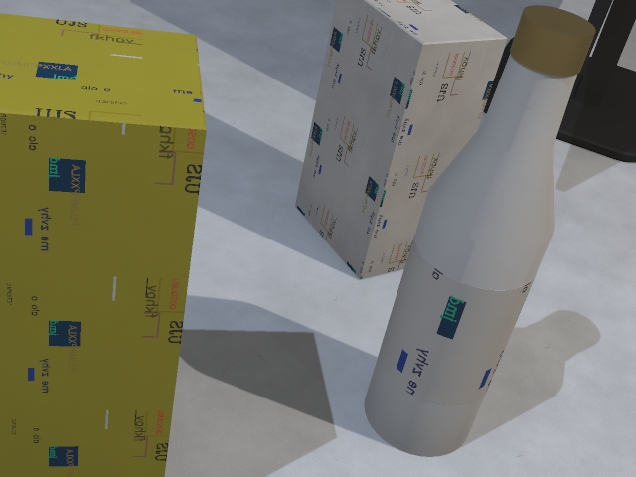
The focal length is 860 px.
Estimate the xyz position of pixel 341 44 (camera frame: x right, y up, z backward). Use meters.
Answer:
(0.015, 0.121, -0.531)

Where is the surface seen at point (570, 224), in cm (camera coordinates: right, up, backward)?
(19.9, 1.1, -66.9)

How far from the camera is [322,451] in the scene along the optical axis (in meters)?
0.439

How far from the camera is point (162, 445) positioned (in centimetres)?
34.8

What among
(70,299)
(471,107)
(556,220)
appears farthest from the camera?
(556,220)

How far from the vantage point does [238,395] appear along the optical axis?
1.511ft

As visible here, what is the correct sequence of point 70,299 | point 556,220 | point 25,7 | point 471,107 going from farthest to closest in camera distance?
point 25,7 > point 556,220 > point 471,107 > point 70,299

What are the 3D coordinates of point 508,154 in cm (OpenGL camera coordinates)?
(8.0, 3.5, -35.9)

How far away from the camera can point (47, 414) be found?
1.073 feet

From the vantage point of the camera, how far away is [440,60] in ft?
1.571

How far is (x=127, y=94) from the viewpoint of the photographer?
0.890ft

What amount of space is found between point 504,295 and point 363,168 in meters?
0.173

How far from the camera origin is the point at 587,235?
66.0 centimetres

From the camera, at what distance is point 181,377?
1.521 ft

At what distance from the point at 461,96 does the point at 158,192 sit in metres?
0.277

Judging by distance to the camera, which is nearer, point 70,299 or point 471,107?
point 70,299

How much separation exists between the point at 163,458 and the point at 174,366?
0.175 ft

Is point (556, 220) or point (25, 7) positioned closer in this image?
point (556, 220)

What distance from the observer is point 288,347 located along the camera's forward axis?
497 millimetres

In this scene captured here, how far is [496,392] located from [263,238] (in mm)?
186

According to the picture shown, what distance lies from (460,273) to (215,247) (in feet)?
0.731

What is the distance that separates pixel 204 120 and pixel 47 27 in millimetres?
76
